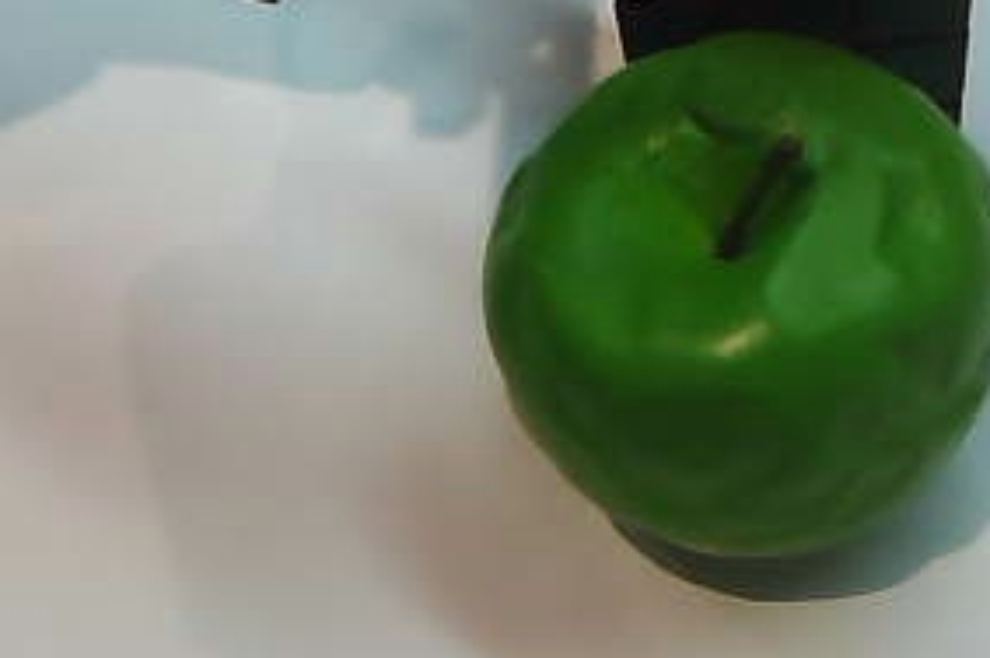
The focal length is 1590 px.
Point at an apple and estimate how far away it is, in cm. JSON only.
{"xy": [750, 257], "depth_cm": 22.8}
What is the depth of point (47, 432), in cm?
32.5
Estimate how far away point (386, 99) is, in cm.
34.2
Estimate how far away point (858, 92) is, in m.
0.233
